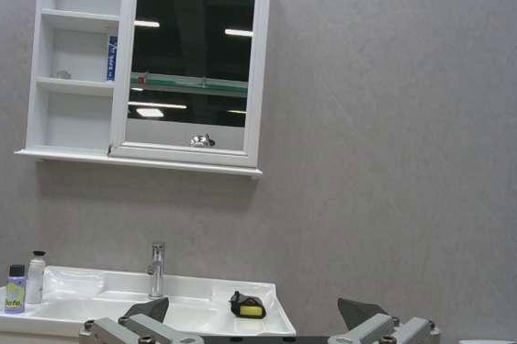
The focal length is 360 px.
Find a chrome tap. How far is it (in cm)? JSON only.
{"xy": [155, 268], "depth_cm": 118.2}
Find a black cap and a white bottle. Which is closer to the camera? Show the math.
Black cap: pixel (16, 270), depth ≈ 89.9 cm
White bottle: pixel (37, 265), depth ≈ 99.4 cm
Comparison: 89.9 < 99.4
Closer to the camera: black cap
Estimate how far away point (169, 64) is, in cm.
117.1
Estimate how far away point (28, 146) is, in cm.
115.6
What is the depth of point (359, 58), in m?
1.24
